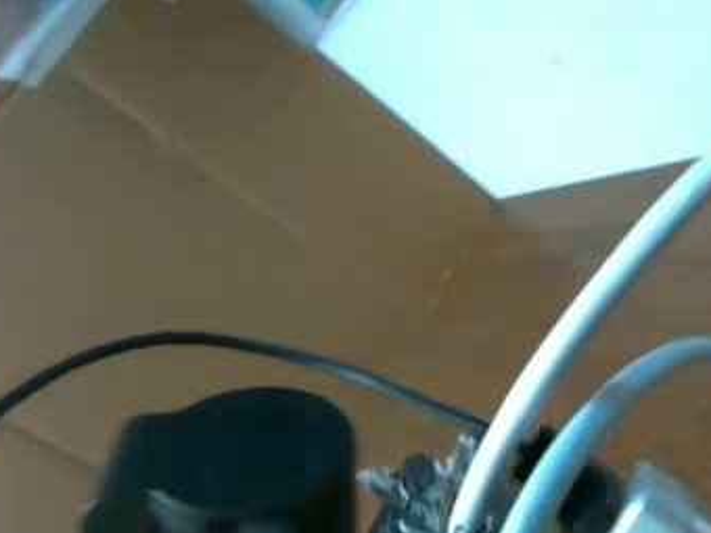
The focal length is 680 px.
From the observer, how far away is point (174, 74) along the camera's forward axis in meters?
0.913

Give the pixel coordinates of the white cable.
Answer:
(624,262)

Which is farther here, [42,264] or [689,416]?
[42,264]

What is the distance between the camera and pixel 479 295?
87.6 cm

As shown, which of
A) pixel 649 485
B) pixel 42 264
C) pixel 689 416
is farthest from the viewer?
pixel 42 264

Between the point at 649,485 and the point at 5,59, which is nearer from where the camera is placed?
the point at 649,485

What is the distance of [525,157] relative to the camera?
87.0 cm

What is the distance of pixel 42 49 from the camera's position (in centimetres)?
87.4

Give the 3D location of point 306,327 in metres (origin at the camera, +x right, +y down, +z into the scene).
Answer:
(-0.063, 0.082, 0.929)

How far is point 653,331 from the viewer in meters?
0.563

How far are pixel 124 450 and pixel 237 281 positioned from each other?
0.730 metres

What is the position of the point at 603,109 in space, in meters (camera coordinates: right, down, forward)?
(0.262, -0.166, 0.691)

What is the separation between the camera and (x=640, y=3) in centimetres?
55.0

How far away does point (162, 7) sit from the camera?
91.9 centimetres

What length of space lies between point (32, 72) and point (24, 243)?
0.209 metres

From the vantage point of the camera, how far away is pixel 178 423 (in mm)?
194

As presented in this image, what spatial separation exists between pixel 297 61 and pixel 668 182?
53.1 cm

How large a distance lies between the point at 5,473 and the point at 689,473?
2.412 ft
